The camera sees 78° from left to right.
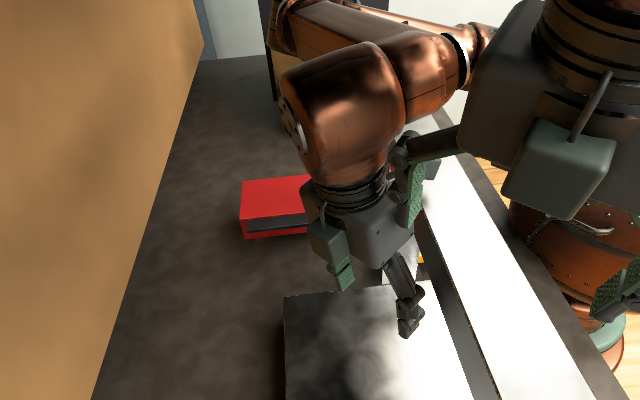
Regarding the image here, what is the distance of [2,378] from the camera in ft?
1.348

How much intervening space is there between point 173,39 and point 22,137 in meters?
0.754

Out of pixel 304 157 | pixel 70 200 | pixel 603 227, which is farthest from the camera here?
pixel 603 227

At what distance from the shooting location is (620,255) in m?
0.625

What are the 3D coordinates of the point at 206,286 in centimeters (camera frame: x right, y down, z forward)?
(-22.3, 17.0, 78.5)

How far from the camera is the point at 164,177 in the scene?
3.452 ft

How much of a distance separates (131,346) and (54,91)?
0.435m

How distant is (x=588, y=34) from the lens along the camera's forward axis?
13.9cm

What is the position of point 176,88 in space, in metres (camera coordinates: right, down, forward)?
(-0.398, -0.309, 1.106)

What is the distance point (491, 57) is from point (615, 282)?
0.190 meters

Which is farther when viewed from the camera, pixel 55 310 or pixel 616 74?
pixel 55 310

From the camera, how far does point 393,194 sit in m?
0.302

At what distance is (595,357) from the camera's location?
0.634 m

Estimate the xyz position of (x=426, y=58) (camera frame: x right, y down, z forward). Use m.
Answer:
(0.076, -0.100, 0.283)

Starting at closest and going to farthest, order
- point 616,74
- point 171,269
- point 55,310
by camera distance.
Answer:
point 616,74 → point 55,310 → point 171,269

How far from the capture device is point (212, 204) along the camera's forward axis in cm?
96.1

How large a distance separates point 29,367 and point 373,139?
462 mm

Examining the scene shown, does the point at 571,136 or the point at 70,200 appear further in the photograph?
the point at 70,200

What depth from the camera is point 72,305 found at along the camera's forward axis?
539 mm

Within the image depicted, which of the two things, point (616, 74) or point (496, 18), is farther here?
point (496, 18)

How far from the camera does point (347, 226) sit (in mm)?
343

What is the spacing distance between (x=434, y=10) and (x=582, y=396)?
2.195 metres

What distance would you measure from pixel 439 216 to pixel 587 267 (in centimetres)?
48.8
